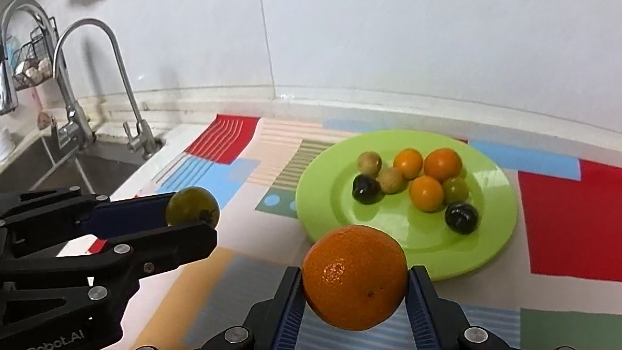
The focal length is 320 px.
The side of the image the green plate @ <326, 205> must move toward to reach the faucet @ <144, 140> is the left.
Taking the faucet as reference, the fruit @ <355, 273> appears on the right side in the photo.
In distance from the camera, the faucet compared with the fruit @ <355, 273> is farther.
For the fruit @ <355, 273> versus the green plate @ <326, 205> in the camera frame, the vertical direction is down.
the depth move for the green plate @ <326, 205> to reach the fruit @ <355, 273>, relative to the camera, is closer
